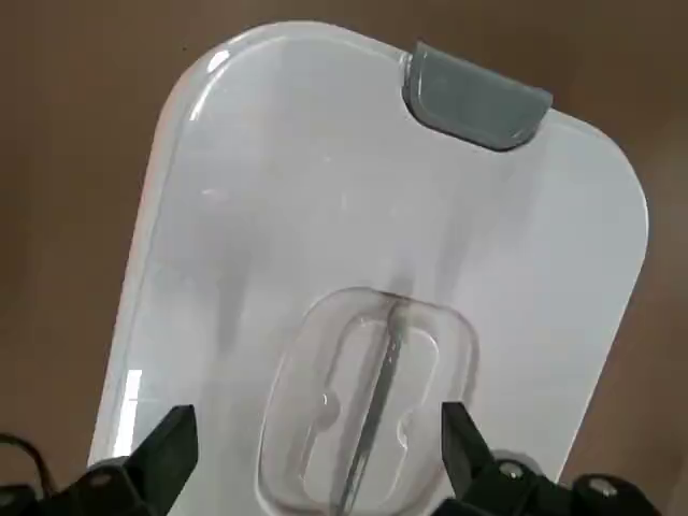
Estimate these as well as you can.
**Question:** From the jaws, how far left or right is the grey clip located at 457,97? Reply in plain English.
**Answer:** The lateral move that lines the hand up with the grey clip located at 457,97 is 5.5 centimeters right.

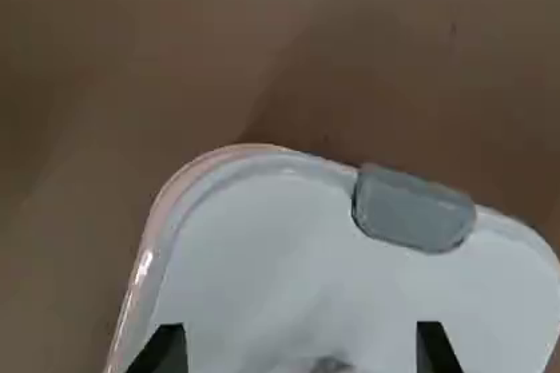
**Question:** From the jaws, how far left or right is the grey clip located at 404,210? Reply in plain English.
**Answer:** The lateral move that lines the hand up with the grey clip located at 404,210 is 4.5 centimeters right.

